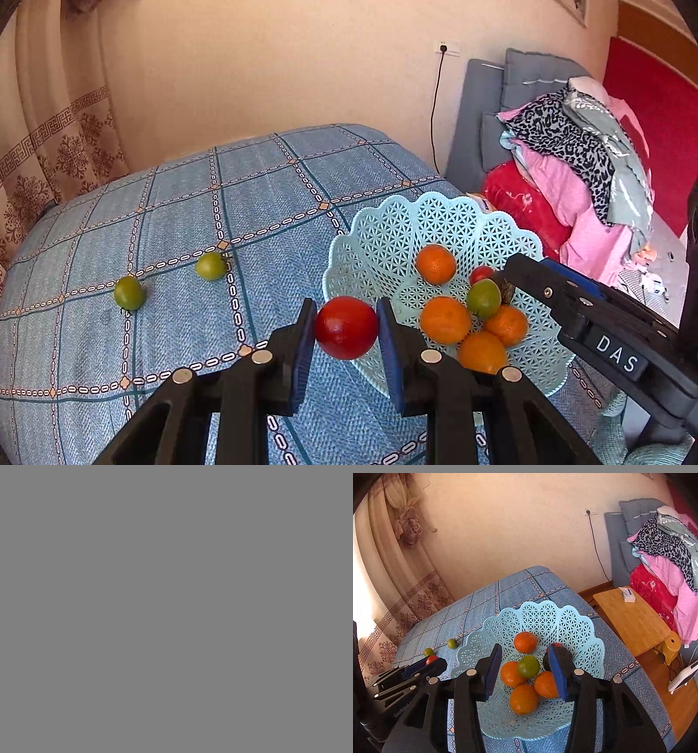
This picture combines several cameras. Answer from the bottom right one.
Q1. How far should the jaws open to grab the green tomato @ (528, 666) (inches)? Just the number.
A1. 1.1

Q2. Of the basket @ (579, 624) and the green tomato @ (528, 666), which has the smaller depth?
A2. green tomato

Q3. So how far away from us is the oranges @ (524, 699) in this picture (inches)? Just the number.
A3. 5.2

